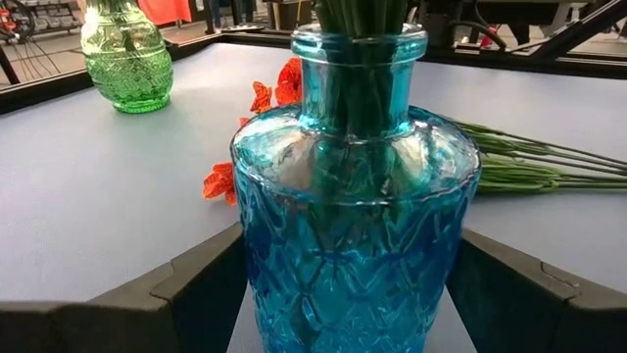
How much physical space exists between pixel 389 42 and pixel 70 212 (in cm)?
20.5

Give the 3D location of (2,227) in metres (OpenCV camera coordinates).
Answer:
(-0.173, 0.027, 0.173)

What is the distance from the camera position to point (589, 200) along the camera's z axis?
0.190m

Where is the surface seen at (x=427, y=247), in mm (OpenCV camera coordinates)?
(26, 16, 74)

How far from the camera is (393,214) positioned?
0.066 meters

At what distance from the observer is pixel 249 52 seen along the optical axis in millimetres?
503

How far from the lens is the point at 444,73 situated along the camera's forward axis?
0.406 meters

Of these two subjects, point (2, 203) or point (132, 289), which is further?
point (2, 203)

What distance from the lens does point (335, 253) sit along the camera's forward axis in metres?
0.072

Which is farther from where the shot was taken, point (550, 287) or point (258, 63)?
point (258, 63)

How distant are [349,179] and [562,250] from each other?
0.151 metres

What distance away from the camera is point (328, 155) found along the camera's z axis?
7.2 centimetres

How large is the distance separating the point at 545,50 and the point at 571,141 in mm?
226

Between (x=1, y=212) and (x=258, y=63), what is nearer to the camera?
(x=1, y=212)

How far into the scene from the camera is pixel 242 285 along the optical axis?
9.6 centimetres

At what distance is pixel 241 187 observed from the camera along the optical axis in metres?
0.079

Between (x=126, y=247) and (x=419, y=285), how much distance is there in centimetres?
14.6

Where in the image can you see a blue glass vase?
(358, 226)
